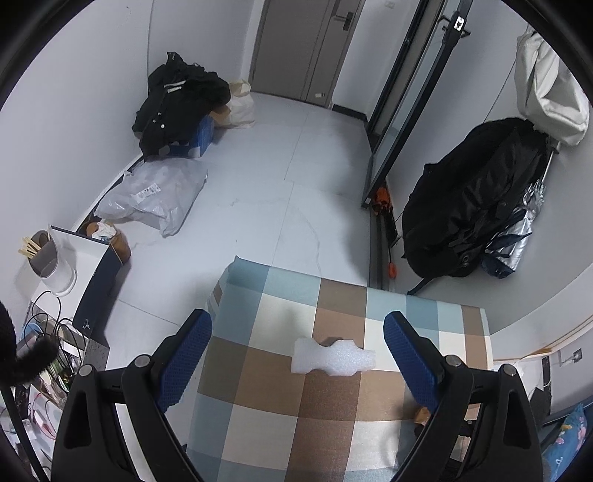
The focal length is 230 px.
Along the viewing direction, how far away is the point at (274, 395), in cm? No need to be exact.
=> 19 cm
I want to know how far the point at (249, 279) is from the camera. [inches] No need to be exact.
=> 10 in
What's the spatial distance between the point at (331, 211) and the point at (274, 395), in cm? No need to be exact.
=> 89 cm
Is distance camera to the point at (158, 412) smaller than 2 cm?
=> No
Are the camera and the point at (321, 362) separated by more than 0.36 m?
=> No
